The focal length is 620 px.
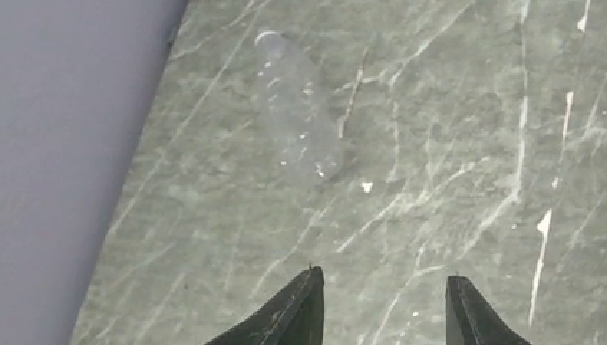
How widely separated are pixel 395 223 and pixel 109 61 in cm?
42.3

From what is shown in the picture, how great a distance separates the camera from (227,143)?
0.724 metres

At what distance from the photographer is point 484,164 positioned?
1.814ft

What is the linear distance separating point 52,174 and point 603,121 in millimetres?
586

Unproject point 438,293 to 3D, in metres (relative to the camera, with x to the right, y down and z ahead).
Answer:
(0.119, 0.107, 0.533)

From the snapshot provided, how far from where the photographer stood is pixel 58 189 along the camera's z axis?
0.752 metres

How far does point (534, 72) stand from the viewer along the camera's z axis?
55.8 cm

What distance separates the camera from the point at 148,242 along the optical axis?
734 mm

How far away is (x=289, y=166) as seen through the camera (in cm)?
66.6

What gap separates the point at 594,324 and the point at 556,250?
0.068m

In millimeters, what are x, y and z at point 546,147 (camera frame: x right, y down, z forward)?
(214, -23, 527)

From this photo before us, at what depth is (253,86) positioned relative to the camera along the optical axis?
0.733m

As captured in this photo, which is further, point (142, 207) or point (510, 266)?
point (142, 207)

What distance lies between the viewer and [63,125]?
75.5cm

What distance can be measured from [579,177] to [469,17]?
8.09 inches

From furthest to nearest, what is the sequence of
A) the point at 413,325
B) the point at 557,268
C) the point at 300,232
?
1. the point at 300,232
2. the point at 413,325
3. the point at 557,268

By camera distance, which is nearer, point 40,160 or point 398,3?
point 398,3

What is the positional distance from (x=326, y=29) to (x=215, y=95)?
6.03 inches

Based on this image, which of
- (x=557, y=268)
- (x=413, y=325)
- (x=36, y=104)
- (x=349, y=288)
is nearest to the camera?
(x=557, y=268)

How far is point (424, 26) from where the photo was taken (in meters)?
0.641

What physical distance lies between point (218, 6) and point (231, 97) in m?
0.138

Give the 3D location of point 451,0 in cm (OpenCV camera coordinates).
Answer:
(15.3, -17.6, 63.5)
